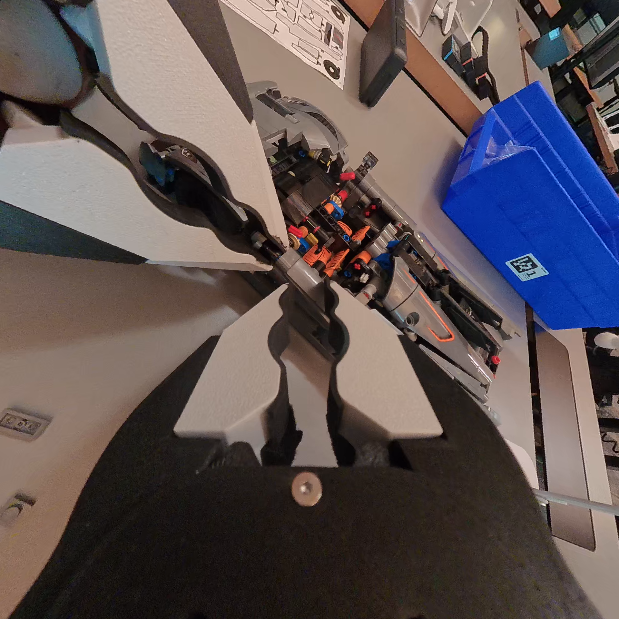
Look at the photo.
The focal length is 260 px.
> The point at (280,315) and the point at (463,240): which of them is farther from the lens?
The point at (463,240).
> How big is the depth gap between the point at (570,420) and the point at (325,343), in inches?
~6.8 inches.
> Identify whichever of the point at (138,344) and the point at (536,405) lies farther from the camera.
The point at (536,405).
> Q: distance between the point at (280,315) and the point at (138,344), in inches?
~3.6 inches.
> From the viewpoint of this shot, is the point at (523,236) under 8 inches away? True or false?
False.
